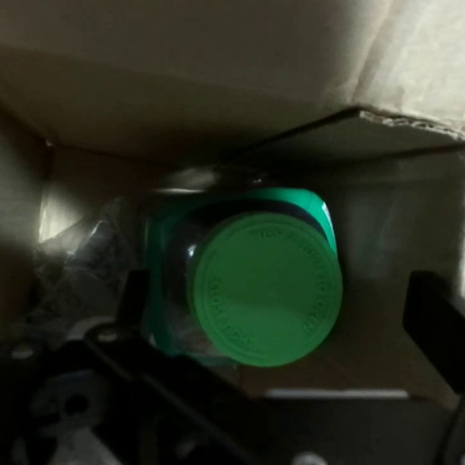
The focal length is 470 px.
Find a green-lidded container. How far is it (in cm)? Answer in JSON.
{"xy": [240, 247], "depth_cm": 17.1}
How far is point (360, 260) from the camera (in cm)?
19.8
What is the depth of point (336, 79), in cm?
12.8
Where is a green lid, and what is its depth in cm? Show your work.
Location: (266, 278)
Opposite edges: (189, 289), (341, 289)
Apparent size = 341 - 189 = 152 px
Actual size ≈ 5.6 cm
Depth = focal length * actual size / apparent size = 470 * 5.6 / 152 = 17.3 cm
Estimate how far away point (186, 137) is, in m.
0.202
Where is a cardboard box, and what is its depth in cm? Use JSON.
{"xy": [327, 92], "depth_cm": 13.0}
